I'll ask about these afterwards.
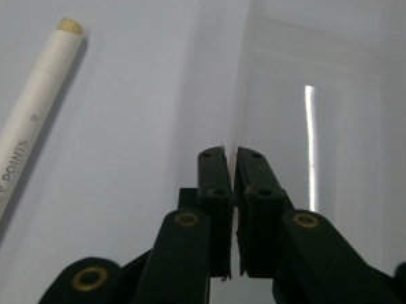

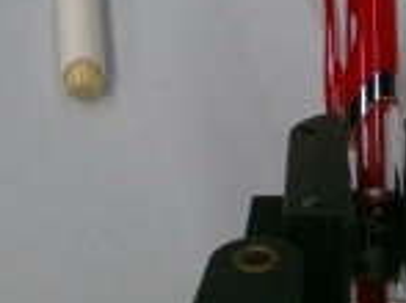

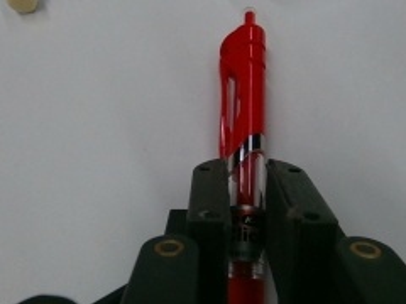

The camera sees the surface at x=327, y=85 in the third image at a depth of 0.133 meters.
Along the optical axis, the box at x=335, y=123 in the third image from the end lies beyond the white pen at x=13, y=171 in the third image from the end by 0.035 meters.
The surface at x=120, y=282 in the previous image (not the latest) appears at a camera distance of 0.169 meters.
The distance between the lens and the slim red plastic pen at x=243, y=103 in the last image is 0.100 meters.
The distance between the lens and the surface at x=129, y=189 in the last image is 0.116 meters.
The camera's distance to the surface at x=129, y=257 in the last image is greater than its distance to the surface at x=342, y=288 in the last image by 0.046 meters.
